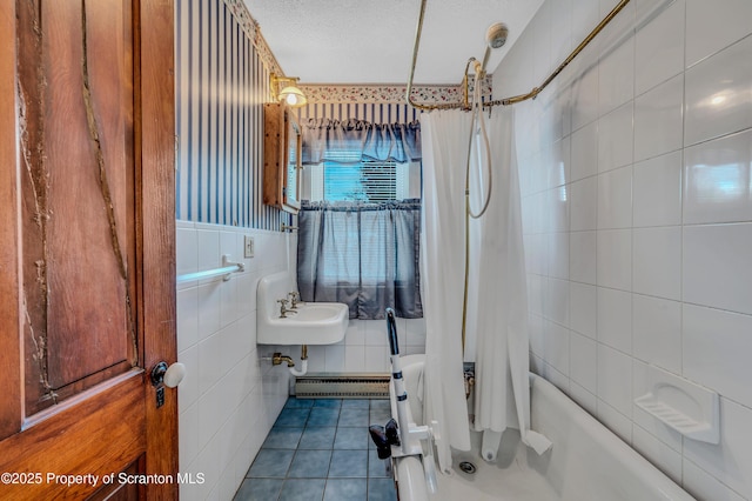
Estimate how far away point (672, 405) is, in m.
0.80
